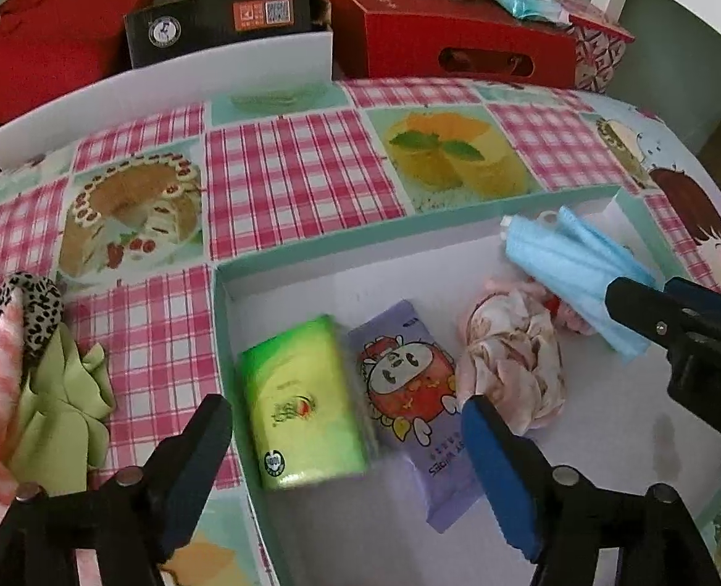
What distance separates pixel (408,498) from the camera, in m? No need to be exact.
roughly 0.15 m
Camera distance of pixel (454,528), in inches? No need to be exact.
roughly 6 in
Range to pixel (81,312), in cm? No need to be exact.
roughly 18 cm
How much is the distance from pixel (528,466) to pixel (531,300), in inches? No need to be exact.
roughly 5 in
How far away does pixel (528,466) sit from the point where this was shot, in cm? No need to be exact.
roughly 7 cm
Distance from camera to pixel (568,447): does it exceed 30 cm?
no
